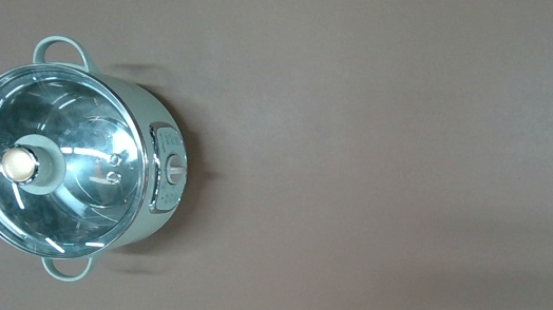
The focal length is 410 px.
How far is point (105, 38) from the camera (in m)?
0.61
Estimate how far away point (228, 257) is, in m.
0.65
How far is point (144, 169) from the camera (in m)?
0.50
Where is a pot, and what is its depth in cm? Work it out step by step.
Location: (92, 156)
Edges: (10, 244), (131, 83)
Size in the image = sqrt((131 - 10)^2 + (244 - 83)^2) = 201 px
Actual size ≈ 26.2 cm
Depth = focal length * actual size / size in the image = 410 * 26.2 / 201 = 53.4 cm
